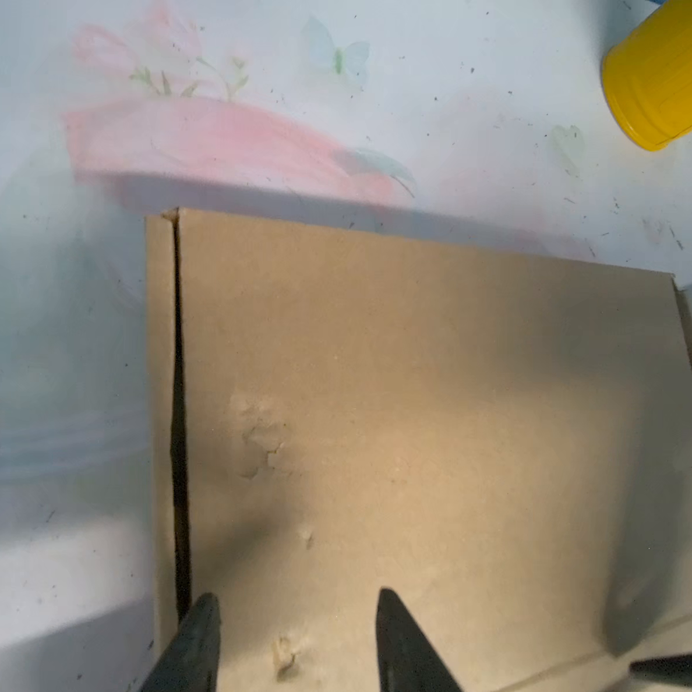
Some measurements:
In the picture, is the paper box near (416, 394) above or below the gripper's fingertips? above
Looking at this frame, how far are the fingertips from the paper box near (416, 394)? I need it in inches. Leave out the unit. 3.4
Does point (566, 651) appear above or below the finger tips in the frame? below
